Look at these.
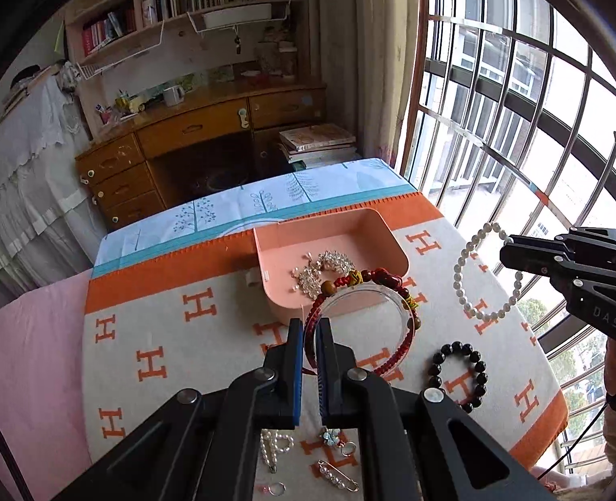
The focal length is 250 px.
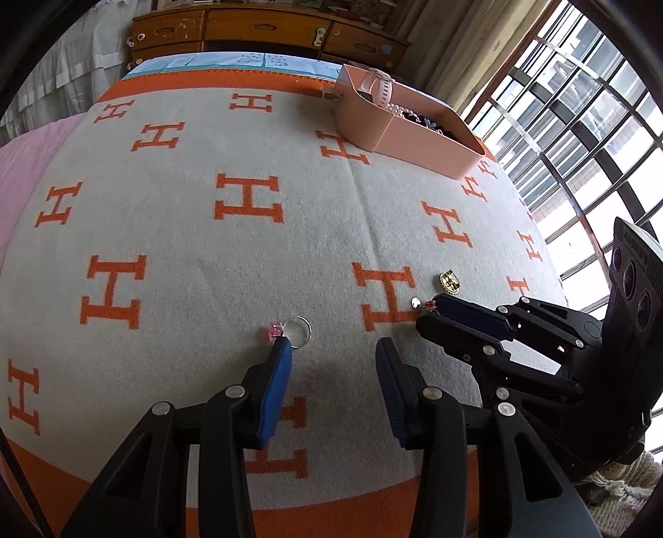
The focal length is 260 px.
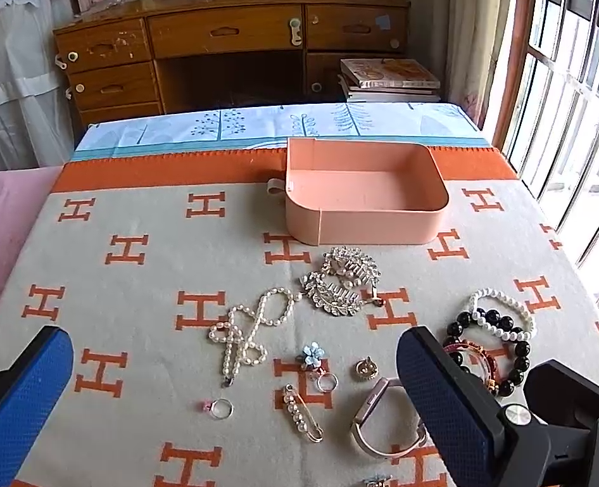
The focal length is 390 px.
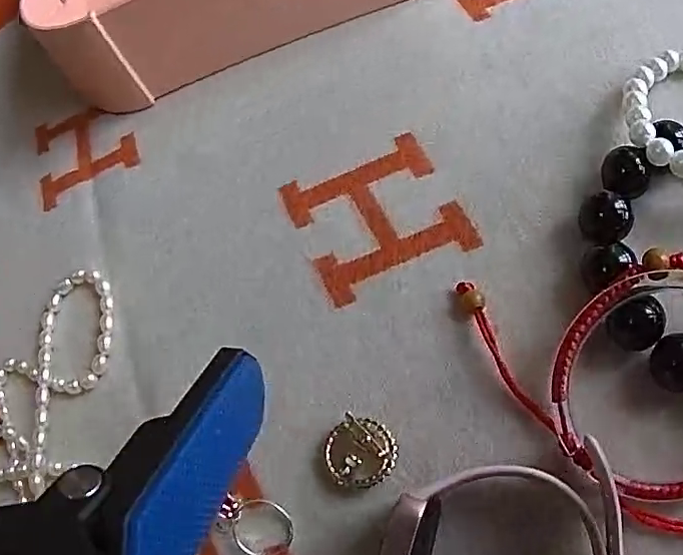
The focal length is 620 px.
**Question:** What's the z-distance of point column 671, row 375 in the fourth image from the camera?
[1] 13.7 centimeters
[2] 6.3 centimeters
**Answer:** 1

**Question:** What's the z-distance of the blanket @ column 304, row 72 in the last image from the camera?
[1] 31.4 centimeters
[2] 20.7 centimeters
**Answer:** 2

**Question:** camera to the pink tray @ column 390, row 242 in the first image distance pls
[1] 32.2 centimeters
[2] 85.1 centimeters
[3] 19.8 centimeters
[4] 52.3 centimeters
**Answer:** 1

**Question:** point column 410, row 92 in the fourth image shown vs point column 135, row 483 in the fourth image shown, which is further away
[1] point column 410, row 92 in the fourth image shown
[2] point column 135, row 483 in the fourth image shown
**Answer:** 1

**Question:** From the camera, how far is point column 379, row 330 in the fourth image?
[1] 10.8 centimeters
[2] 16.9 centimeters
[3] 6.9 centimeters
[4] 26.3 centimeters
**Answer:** 2

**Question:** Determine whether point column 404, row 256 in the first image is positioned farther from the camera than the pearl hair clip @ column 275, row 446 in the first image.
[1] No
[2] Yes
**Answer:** 2

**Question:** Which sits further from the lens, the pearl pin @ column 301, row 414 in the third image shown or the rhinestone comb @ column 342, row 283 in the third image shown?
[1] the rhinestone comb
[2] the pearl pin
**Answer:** 1

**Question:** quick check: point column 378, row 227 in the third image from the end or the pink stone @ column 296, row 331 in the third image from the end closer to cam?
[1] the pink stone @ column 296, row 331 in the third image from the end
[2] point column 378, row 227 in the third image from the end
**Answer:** 1

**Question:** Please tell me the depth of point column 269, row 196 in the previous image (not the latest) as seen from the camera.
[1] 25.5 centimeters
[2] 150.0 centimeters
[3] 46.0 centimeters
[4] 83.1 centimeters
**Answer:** 3

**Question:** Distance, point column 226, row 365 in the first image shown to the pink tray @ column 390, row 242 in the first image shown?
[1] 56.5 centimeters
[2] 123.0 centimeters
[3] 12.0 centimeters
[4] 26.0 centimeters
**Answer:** 4

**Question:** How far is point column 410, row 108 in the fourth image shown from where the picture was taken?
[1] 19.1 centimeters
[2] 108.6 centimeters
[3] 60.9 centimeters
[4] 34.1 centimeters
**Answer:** 1

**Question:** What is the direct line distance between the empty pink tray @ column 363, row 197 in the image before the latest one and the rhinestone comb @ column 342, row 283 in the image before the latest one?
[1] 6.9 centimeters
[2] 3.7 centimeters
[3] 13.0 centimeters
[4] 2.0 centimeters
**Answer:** 3

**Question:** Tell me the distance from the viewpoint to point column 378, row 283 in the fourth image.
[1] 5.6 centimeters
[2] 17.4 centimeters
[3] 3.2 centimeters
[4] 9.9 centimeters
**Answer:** 2

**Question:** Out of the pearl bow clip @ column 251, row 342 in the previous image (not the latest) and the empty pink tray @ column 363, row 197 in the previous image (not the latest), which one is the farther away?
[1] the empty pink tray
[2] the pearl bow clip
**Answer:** 1

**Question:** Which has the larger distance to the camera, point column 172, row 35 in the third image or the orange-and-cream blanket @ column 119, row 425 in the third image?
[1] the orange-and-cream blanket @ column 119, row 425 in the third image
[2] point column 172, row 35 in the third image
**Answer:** 2

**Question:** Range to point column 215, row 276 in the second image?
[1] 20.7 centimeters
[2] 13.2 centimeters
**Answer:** 2

